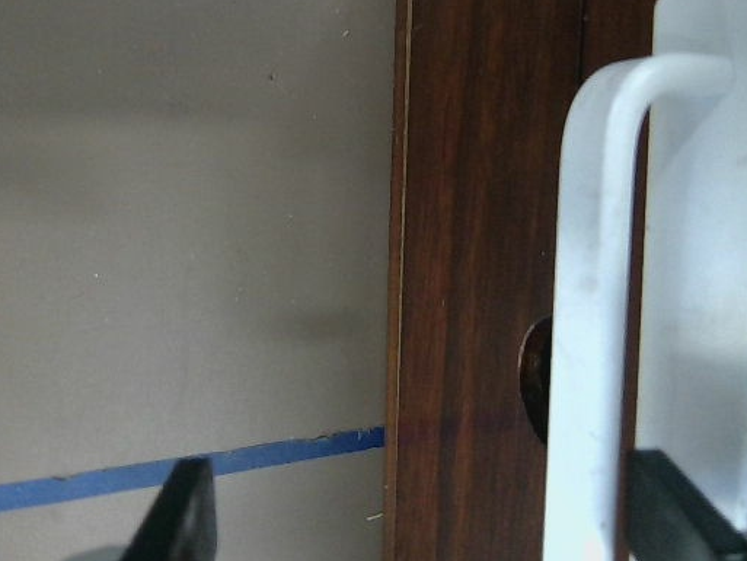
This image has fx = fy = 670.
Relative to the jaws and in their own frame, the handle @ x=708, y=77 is 2 inches to the right, 3 inches up and 1 inch back.
